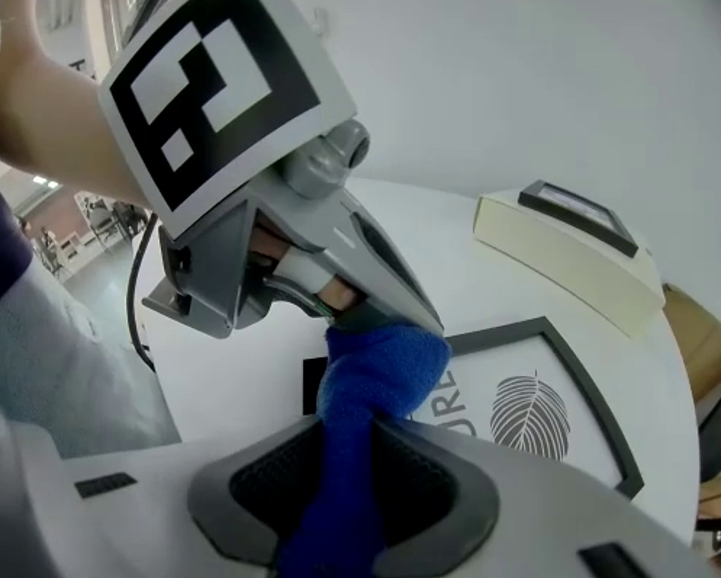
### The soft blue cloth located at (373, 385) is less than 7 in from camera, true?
Yes

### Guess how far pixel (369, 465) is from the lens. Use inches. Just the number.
2.6

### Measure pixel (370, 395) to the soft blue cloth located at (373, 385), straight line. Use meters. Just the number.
0.004

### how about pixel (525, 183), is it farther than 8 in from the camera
Yes

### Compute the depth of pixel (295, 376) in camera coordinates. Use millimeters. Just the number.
141

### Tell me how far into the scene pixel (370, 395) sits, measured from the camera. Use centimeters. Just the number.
8.2

